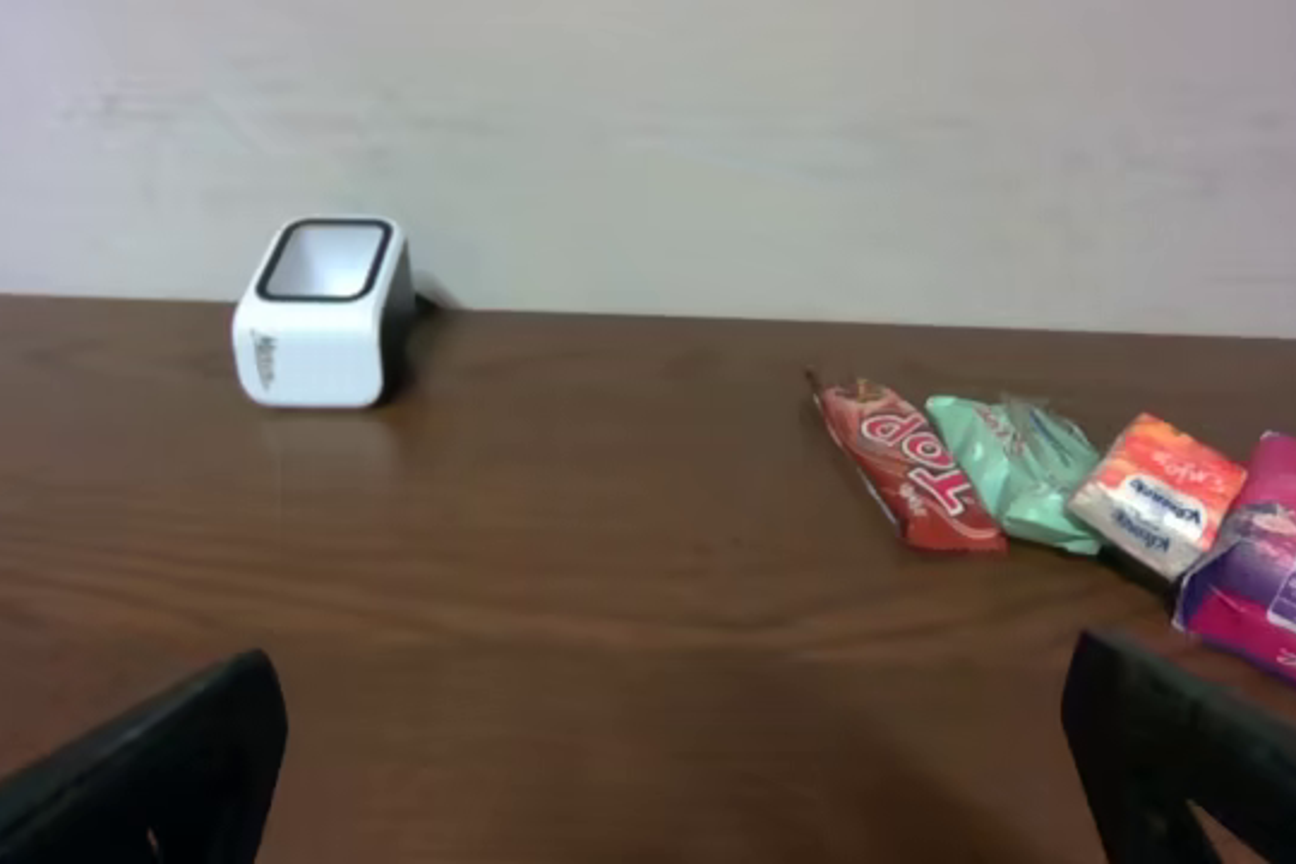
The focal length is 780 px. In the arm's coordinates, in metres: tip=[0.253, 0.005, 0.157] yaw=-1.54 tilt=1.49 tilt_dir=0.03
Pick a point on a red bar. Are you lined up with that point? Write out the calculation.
Red bar: pixel (906, 462)
Where the gripper would land if lowered vertically: below the image
Offset right in the image ≈ 0.129 m
Offset up in the image ≈ 0.283 m
Image right, in the arm's axes = (cos(yaw), sin(yaw)) = (cos(-1.54), sin(-1.54)) = (0.031, -1.000)
Image up, in the arm's axes = (-sin(yaw), cos(yaw)) = (1.000, 0.031)
Move = offset right · image right + offset up · image up = 0.129 · (0.031, -1.000) + 0.283 · (1.000, 0.031) = (0.287, -0.120) m
Target = tip + move = (0.253, 0.005) + (0.287, -0.120) = (0.540, -0.115) m
Distance to move = √(0.287² + (-0.120)²) = 0.311 m
Lined up (within 0.02 m)? 0.311 ≥ 0.02, so no
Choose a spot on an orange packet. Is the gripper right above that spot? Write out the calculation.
Orange packet: pixel (1158, 490)
Where the gripper would land if lowered vertically: below the image
Offset right in the image ≈ 0.217 m
Offset up in the image ≈ 0.216 m
Image right, in the arm's axes = (cos(yaw), sin(yaw)) = (cos(-1.54), sin(-1.54)) = (0.031, -1.000)
Image up, in the arm's axes = (-sin(yaw), cos(yaw)) = (1.000, 0.031)
Move = offset right · image right + offset up · image up = 0.217 · (0.031, -1.000) + 0.216 · (1.000, 0.031) = (0.223, -0.210) m
Target = tip + move = (0.253, 0.005) + (0.223, -0.210) = (0.476, -0.205) m
Distance to move = √(0.223² + (-0.210)²) = 0.306 m
Lined up (within 0.02 m)? 0.306 ≥ 0.02, so no
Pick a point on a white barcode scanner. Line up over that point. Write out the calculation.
White barcode scanner: pixel (327, 313)
Where the gripper would land if lowered vertically: below the image
Offset right in the image ≈ -0.196 m
Offset up in the image ≈ 0.364 m
Image right, in the arm's axes = (cos(yaw), sin(yaw)) = (cos(-1.54), sin(-1.54)) = (0.031, -1.000)
Image up, in the arm's axes = (-sin(yaw), cos(yaw)) = (1.000, 0.031)
Move = offset right · image right + offset up · image up = -0.196 · (0.031, -1.000) + 0.364 · (1.000, 0.031) = (0.358, 0.207) m
Target = tip + move = (0.253, 0.005) + (0.358, 0.207) = (0.611, 0.212) m
Distance to move = √(0.358² + 0.207²) = 0.414 m
Lined up before moving (within 0.02 m)? 0.414 ≥ 0.02, so no
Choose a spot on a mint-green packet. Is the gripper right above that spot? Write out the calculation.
Mint-green packet: pixel (1021, 471)
Where the gripper would land if lowered vertically: below the image
Offset right in the image ≈ 0.181 m
Offset up in the image ≈ 0.267 m
Image right, in the arm's axes = (cos(yaw), sin(yaw)) = (cos(-1.54), sin(-1.54)) = (0.031, -1.000)
Image up, in the arm's axes = (-sin(yaw), cos(yaw)) = (1.000, 0.031)
Move = offset right · image right + offset up · image up = 0.181 · (0.031, -1.000) + 0.267 · (1.000, 0.031) = (0.273, -0.173) m
Target = tip + move = (0.253, 0.005) + (0.273, -0.173) = (0.526, -0.168) m
Distance to move = √(0.273² + (-0.173)²) = 0.323 m
Lined up (within 0.02 m)? 0.323 ≥ 0.02, so no
